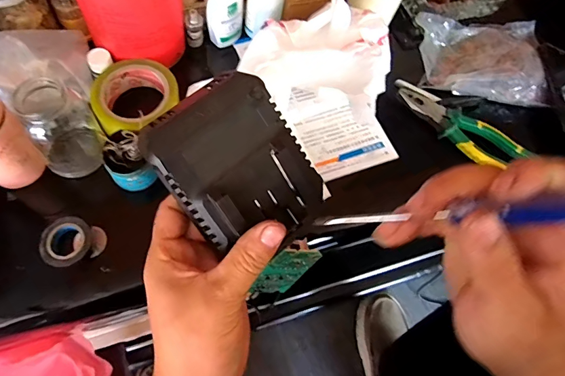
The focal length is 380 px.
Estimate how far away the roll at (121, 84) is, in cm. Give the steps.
Edges: (89, 97), (179, 97)
Real span ≈ 11.4 cm
Apparent span = 179 - 89 = 90 px
Depth = focal length · real span / apparent span = 380 · 11.4 / 90 = 48.1 cm
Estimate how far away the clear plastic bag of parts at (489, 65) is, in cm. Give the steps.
Edges: (420, 55), (542, 64)
Real span ≈ 17.3 cm
Apparent span = √((542 - 420)² + (64 - 55)²) = 122 px
Depth = focal length · real span / apparent span = 380 · 17.3 / 122 = 53.9 cm
